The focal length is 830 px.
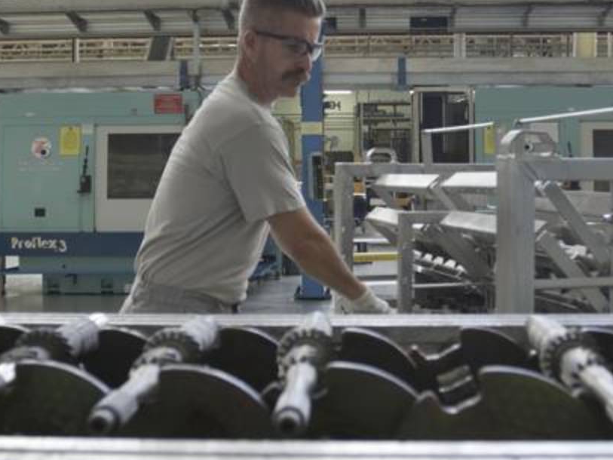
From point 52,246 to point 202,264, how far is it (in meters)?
5.57

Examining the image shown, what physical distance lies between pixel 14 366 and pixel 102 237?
6245 mm

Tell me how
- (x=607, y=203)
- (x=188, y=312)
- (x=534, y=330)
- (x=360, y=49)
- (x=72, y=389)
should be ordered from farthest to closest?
(x=360, y=49), (x=607, y=203), (x=188, y=312), (x=534, y=330), (x=72, y=389)

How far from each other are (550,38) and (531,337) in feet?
47.9

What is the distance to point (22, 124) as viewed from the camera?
23.4ft

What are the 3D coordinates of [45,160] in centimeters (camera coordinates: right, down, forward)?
(-223, -60, 711)

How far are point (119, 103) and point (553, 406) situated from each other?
6543 mm

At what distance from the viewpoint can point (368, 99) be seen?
14.0 metres

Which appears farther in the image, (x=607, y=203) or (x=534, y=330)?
(x=607, y=203)

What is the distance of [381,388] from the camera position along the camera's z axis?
3.14ft

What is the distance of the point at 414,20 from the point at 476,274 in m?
2.96

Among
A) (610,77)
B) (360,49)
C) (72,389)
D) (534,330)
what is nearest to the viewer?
(72,389)

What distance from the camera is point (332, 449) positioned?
80 cm

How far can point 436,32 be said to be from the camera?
624 centimetres

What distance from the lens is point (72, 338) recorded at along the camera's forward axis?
3.72ft

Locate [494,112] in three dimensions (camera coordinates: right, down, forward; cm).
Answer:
(158, -99, 696)

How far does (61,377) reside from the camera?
95 cm

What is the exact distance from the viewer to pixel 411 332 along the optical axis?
1310 millimetres

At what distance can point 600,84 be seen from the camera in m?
6.39

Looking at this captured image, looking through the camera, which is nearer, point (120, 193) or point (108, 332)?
point (108, 332)

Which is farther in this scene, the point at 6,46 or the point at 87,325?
the point at 6,46

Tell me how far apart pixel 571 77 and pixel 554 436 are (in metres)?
5.83

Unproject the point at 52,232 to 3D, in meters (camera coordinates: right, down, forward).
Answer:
(-2.17, 0.02, 7.11)
